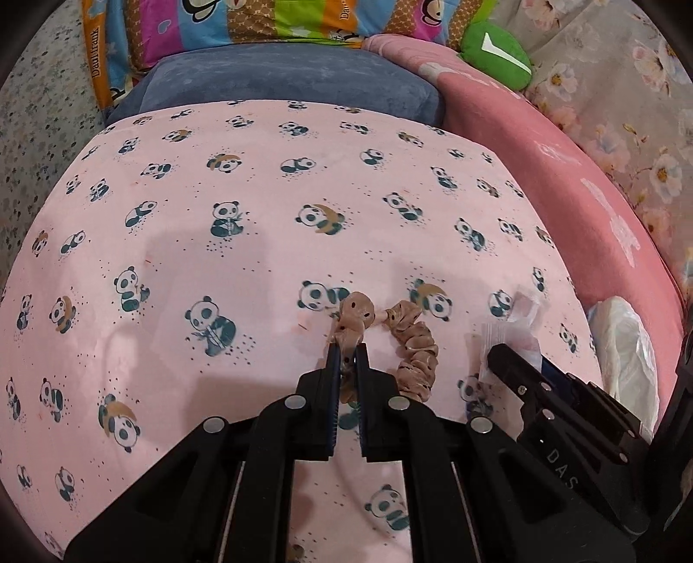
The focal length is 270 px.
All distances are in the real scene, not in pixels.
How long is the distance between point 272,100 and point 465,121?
1.555ft

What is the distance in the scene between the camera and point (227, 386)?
129 mm

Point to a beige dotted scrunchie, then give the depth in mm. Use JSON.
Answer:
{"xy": [412, 347], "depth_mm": 151}

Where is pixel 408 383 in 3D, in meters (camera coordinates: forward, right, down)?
(0.131, 0.032, 0.054)

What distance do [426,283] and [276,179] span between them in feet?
0.498

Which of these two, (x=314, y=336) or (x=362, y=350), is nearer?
(x=362, y=350)

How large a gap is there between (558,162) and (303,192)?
515 mm

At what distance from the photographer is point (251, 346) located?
14.4 cm

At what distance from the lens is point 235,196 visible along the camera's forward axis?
19.6cm

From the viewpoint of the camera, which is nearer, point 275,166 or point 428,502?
point 428,502

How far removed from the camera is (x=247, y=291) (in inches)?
6.26

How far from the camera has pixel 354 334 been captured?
130 millimetres

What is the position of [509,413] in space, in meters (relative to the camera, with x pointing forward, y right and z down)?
(0.152, 0.119, 0.097)

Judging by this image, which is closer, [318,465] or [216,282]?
[318,465]

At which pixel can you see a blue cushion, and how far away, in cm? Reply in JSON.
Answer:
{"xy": [282, 82], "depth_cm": 38.6}

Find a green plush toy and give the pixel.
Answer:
(494, 52)

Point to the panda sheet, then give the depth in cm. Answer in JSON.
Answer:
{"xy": [260, 208], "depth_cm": 19.4}

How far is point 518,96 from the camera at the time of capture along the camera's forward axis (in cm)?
66.0

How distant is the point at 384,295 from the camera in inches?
7.06

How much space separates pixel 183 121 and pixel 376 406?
1.221 ft

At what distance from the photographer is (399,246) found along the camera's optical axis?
0.204 metres
